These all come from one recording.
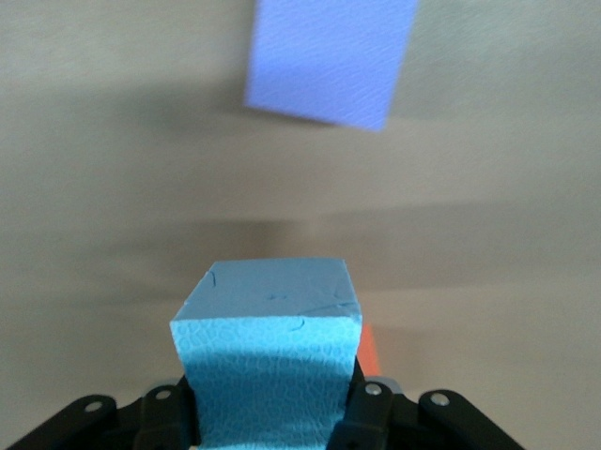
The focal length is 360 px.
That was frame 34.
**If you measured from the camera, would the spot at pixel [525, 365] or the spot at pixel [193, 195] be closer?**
The spot at pixel [193, 195]

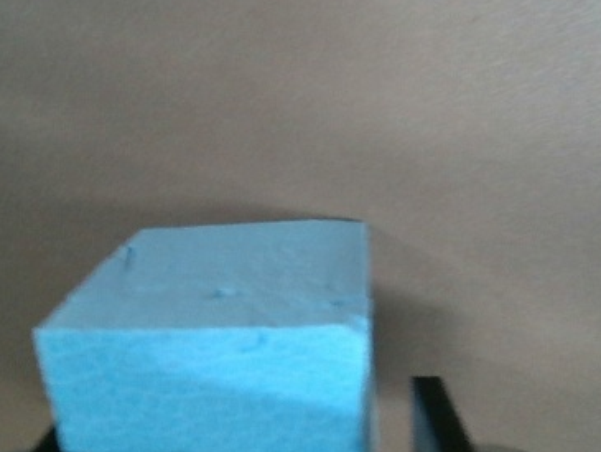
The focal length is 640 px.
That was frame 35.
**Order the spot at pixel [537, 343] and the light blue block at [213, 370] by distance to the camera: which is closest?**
The light blue block at [213, 370]

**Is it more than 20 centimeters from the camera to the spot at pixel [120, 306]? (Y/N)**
N

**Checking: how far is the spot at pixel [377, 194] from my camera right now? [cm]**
About 17.7 centimeters

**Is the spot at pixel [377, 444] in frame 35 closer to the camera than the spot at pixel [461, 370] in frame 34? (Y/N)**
Y

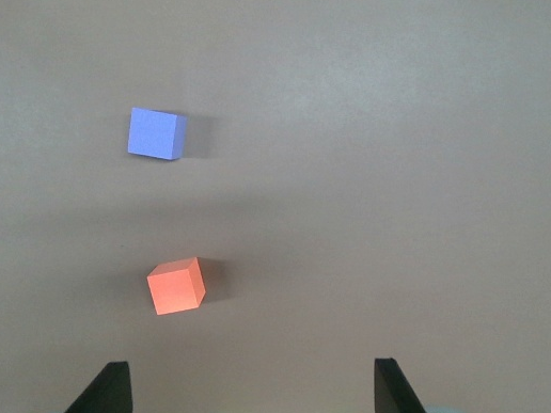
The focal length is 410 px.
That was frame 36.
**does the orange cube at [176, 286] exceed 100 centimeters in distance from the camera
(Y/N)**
N

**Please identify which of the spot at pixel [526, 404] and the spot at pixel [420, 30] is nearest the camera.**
The spot at pixel [420, 30]

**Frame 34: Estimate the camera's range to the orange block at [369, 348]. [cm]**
About 29.2 centimeters

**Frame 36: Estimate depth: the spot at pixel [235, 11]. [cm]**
About 59.1 centimeters

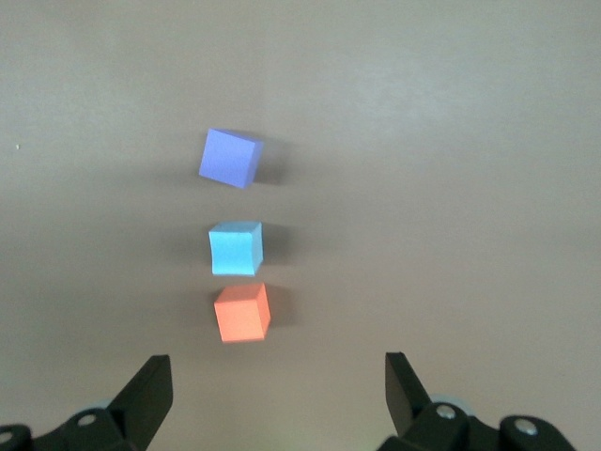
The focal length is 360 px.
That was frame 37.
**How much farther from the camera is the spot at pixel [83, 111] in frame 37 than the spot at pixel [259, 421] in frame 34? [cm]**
40.5 centimeters

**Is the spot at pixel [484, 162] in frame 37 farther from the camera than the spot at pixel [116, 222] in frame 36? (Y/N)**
N

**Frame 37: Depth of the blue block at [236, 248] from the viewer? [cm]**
About 49.7 centimeters

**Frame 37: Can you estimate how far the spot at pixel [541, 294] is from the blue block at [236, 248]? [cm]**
About 46.0 centimeters

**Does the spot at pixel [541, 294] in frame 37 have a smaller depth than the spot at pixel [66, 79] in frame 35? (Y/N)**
N

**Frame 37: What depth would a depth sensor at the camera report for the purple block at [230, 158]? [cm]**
About 47.2 centimeters

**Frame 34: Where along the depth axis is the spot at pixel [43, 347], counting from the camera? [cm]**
About 31.2 centimeters

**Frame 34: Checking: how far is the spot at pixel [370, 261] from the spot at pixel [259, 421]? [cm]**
About 16.2 centimeters

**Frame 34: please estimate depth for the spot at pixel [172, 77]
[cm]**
About 21.6 centimeters

